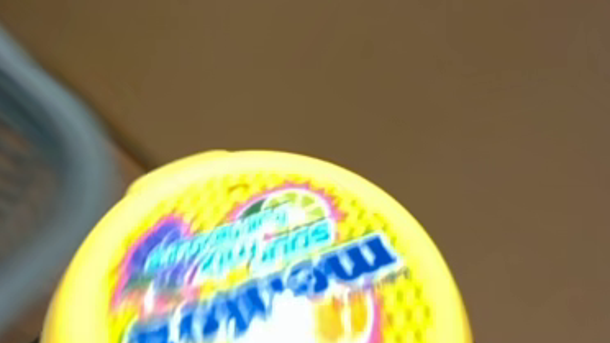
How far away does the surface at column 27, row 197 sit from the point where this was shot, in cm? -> 33.8
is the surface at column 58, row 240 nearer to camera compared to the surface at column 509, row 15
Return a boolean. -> true
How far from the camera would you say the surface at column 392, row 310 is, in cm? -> 7.0
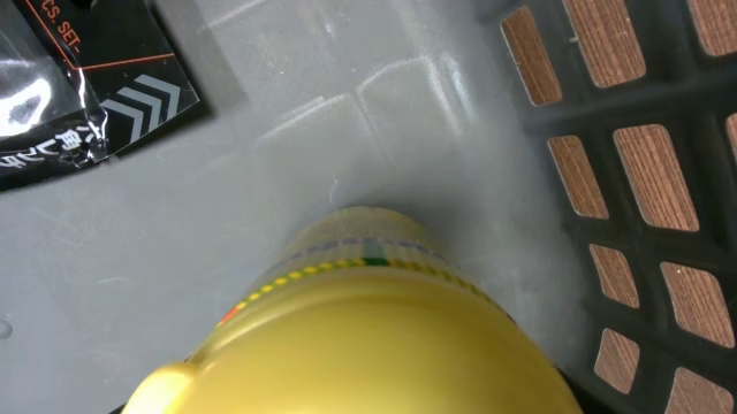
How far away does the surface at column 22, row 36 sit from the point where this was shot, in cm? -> 10.3
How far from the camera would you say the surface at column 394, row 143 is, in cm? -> 12.2
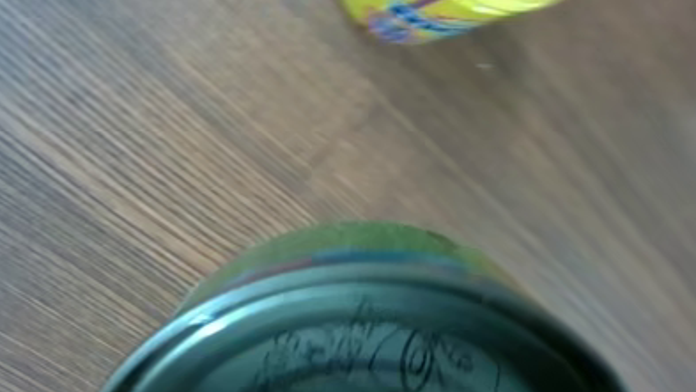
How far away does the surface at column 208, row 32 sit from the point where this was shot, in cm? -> 20.6
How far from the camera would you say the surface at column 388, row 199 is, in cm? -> 23.4
